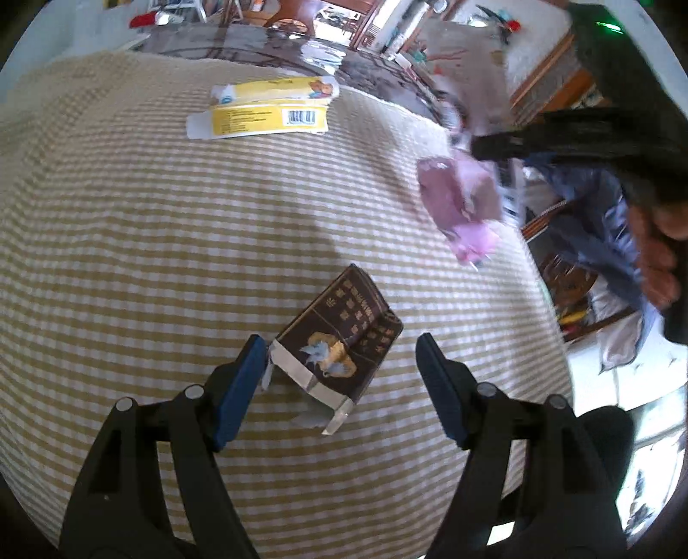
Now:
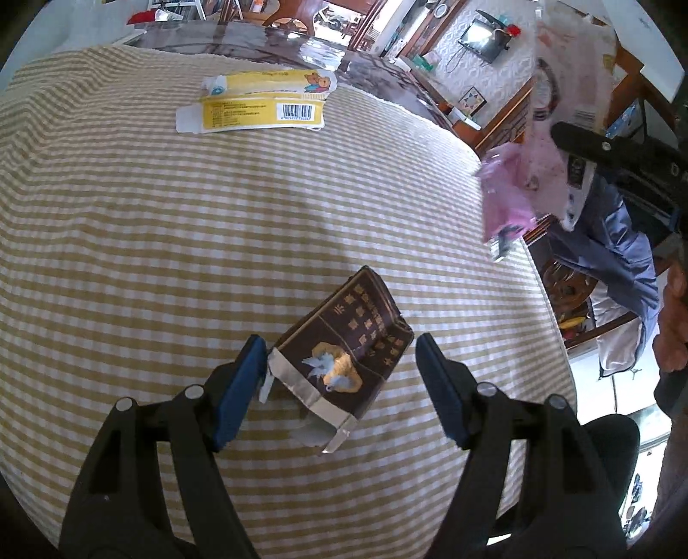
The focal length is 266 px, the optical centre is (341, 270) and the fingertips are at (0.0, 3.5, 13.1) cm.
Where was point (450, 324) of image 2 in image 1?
[448, 316]
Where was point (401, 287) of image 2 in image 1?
[400, 282]
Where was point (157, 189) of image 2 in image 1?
[172, 194]
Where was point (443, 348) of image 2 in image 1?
[441, 341]
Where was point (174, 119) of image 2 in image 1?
[184, 126]
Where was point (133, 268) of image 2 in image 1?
[154, 268]
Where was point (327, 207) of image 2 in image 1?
[332, 208]
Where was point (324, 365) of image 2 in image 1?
[320, 352]
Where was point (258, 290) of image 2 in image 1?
[269, 286]
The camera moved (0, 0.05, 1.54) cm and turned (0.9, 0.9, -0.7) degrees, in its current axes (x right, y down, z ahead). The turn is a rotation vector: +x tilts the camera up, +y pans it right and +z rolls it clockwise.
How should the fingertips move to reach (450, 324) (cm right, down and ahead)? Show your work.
In image 1: (448, 316)
Lens distortion: small
Corrected for the turn = (448, 316) rotated by (-0.9, -0.9, 0.7) degrees = (443, 321)
Parallax in x = 443 − 450 = -7 px, too small to triangulate
Depth by eye ≈ 18.8 cm
Right of the camera ≈ 8.3 cm
Down from the camera ≈ 4.1 cm
From the fingertips = (right, down, depth) − fingertips = (8.3, 4.1, 18.8) − (0.0, 3.5, 13.1) = (8.3, 0.6, 5.7) cm
Between the fingers? no
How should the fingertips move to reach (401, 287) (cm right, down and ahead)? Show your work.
In image 1: (400, 282)
Lens distortion: small
Corrected for the turn = (400, 282) rotated by (-0.9, -0.9, 0.7) degrees = (396, 287)
Parallax in x = 396 − 401 = -5 px, too small to triangulate
Depth by eye ≈ 18.3 cm
Right of the camera = (x − centre x) × depth ÷ focal length = (401 − 341) × 18.3 ÷ 266 = 4.1 cm
Down from the camera = (y − centre y) × depth ÷ focal length = (287 − 270) × 18.3 ÷ 266 = 1.2 cm
From the fingertips = (right, down, depth) − fingertips = (4.1, 1.2, 18.3) − (0.0, 3.5, 13.1) = (4.1, -2.3, 5.2) cm
Between the fingers? no
